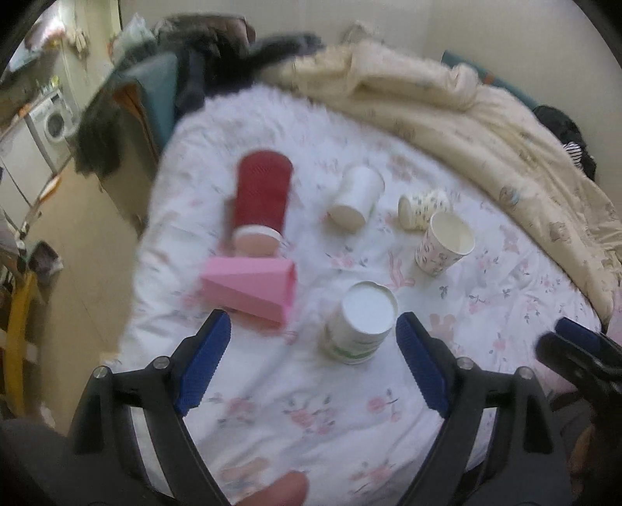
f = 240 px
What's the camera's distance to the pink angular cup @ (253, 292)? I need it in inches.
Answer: 8.8
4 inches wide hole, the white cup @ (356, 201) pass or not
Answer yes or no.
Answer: Yes
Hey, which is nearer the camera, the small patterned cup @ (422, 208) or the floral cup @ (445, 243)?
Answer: floral cup
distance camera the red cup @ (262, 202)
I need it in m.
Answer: 0.287
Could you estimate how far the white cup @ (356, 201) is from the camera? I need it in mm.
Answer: 308
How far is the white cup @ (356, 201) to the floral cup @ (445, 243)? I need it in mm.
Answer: 131
